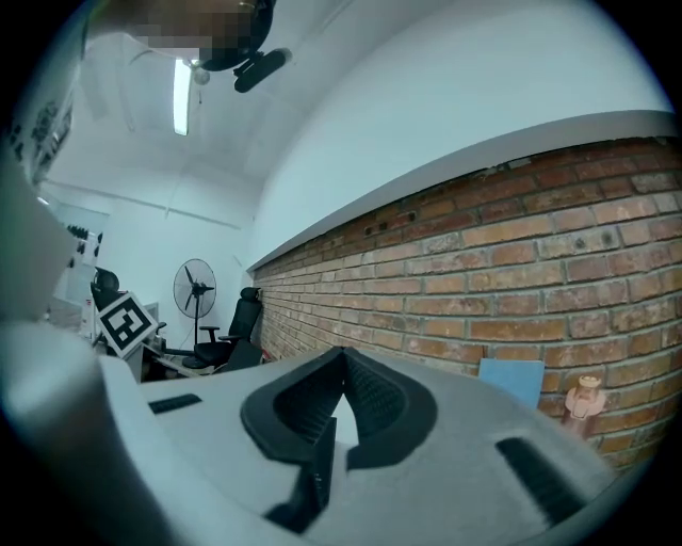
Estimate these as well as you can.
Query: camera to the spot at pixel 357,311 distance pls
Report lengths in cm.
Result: 61.7
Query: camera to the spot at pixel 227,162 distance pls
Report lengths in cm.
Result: 211.6
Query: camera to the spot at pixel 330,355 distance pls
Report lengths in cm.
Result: 9.7
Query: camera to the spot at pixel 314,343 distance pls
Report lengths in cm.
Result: 79.0
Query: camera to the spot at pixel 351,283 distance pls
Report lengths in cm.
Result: 67.7
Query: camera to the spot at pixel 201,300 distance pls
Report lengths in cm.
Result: 169.9
